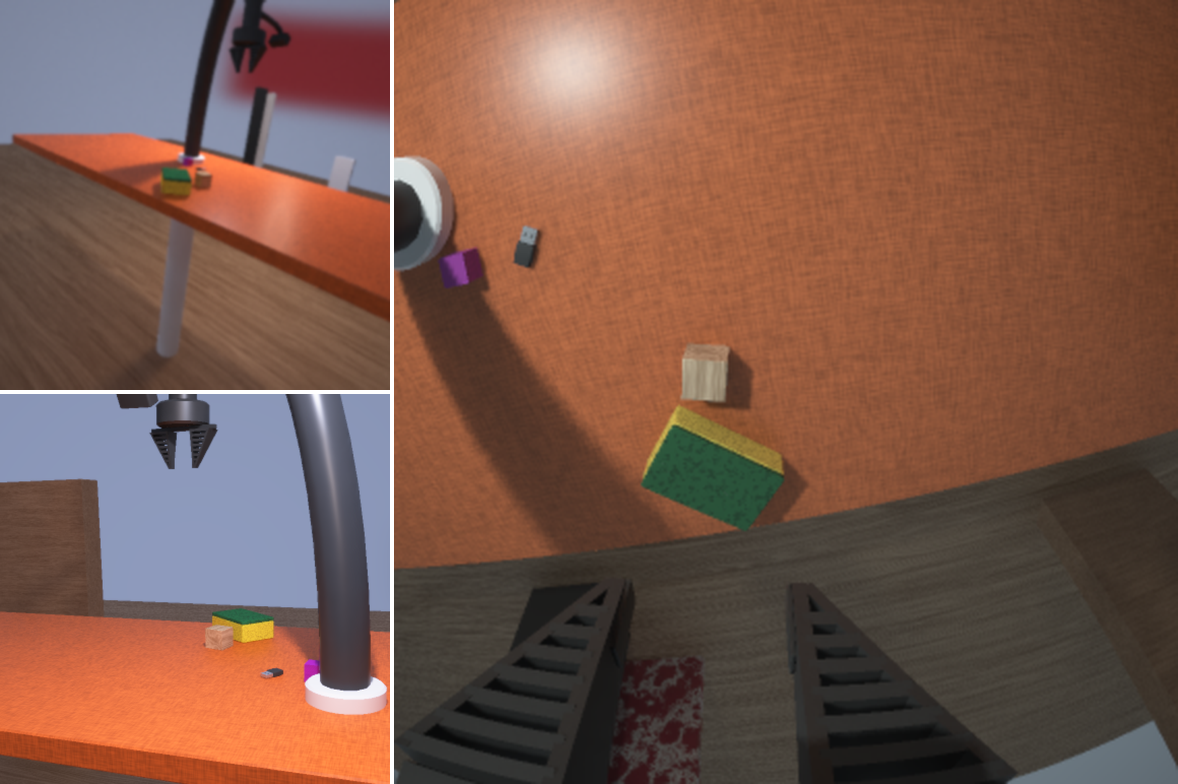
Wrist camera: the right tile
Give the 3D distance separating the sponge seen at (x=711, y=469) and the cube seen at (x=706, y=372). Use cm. Around 8.0 centimeters, point to point.
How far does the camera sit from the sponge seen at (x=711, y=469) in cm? Somewhere near 37.6 centimeters.
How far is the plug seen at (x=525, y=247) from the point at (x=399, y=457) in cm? ~27.2 centimeters
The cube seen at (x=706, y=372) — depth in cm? The depth is 34.6 centimeters.
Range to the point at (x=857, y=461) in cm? It's 42.7 centimeters away.
